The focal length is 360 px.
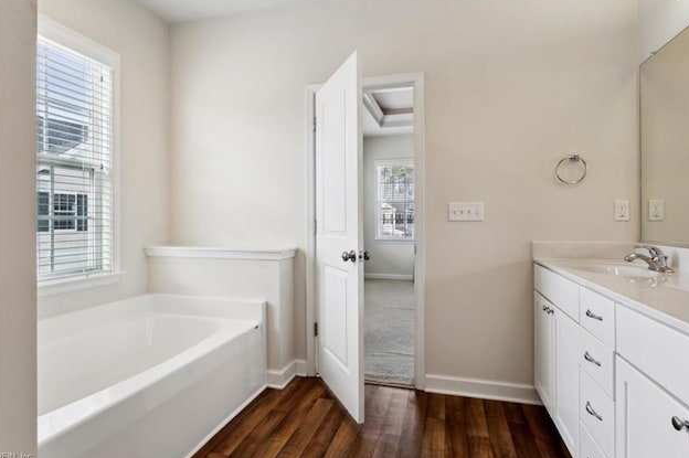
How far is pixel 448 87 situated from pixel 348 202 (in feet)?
3.41

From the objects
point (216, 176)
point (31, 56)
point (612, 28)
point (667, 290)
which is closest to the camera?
point (31, 56)

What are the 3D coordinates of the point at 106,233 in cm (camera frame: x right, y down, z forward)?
(-162, 3, 250)

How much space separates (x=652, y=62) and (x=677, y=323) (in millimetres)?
1841

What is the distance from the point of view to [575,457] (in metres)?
1.53

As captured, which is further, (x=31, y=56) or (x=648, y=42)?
(x=648, y=42)

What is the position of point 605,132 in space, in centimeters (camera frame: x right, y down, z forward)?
(155, -57, 215)

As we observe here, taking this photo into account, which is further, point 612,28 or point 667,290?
point 612,28

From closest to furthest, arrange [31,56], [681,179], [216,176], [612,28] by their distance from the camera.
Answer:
1. [31,56]
2. [681,179]
3. [612,28]
4. [216,176]

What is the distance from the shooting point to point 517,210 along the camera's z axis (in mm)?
2275

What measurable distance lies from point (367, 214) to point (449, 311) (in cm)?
462

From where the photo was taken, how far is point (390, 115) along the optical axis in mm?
5723

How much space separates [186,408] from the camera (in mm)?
1710

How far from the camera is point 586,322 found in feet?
4.67

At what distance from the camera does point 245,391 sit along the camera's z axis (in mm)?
2221

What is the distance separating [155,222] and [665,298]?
3033mm

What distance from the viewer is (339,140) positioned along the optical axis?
222 cm

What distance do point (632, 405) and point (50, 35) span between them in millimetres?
3178

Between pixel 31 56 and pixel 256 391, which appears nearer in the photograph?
pixel 31 56

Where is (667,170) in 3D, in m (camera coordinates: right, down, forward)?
(1.69, -0.31, 1.89)

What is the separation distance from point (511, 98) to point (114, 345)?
296 centimetres

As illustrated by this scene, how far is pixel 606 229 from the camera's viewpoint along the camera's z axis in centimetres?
215

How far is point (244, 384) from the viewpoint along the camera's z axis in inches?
87.1
